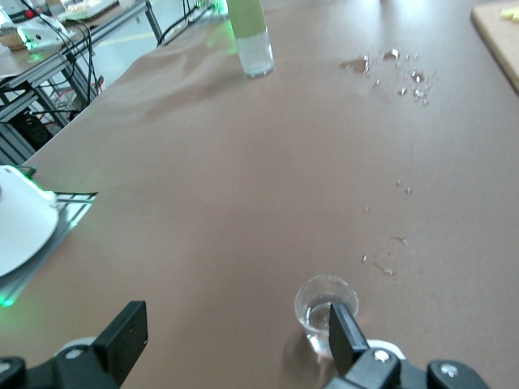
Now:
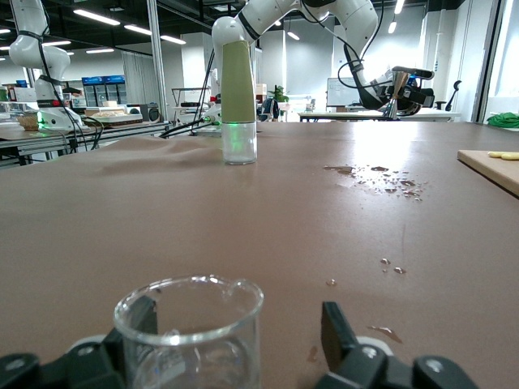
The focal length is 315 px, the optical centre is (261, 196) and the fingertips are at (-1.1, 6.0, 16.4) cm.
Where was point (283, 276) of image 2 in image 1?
[333, 209]
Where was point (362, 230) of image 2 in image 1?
[379, 151]
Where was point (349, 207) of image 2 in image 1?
[367, 124]
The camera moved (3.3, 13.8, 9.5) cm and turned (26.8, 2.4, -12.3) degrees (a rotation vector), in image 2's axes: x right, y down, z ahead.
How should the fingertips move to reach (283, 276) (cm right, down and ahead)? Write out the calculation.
Same point in image 1: (333, 209)
Lens distortion: small
With the camera's turn undone = (333, 209) rotated by (-26.8, -2.4, 12.3) degrees = (307, 387)
Shift in y = 387 - 276 = 111 px
Pixels from centre = 387 - 196 = 191 px
Depth = (focal length * move down - pixels from centre * move ahead) / shift = (315 * 13.8 - 191 * 9.5) / 111 = (4347 - 1814.5) / 111 = 2532.5 / 111 = 22.8 cm
Right of the camera = (x - centre x) * depth / focal length = (283 - 261) * 22.8 / 315 = 1.6 cm
Down from the camera = (y - centre y) * depth / focal length = (276 - 196) * 22.8 / 315 = 5.8 cm
From the fingertips = (right, down, depth) - fingertips = (1.6, 5.8, 22.8) - (-1.1, 6.0, 16.4) = (2.7, -0.2, 6.4) cm
Between the fingers? no
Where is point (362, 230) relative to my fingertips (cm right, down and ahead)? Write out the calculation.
Same point in image 1: (379, 151)
Lens distortion: small
With the camera's turn undone = (379, 151) rotated by (-26.8, -2.4, 12.3) degrees = (362, 328)
Shift in y = 328 - 230 = 98 px
Pixels from centre = 328 - 196 = 132 px
Depth = (focal length * move down - pixels from centre * move ahead) / shift = (315 * 13.8 - 132 * 9.5) / 98 = (4347 - 1254) / 98 = 3093 / 98 = 31.6 cm
Right of the camera = (x - centre x) * depth / focal length = (362 - 261) * 31.6 / 315 = 10.1 cm
Down from the camera = (y - centre y) * depth / focal length = (230 - 196) * 31.6 / 315 = 3.4 cm
From the fingertips = (right, down, depth) - fingertips = (10.1, 3.4, 31.6) - (-1.1, 6.0, 16.4) = (11.2, -2.6, 15.2) cm
Between the fingers? no
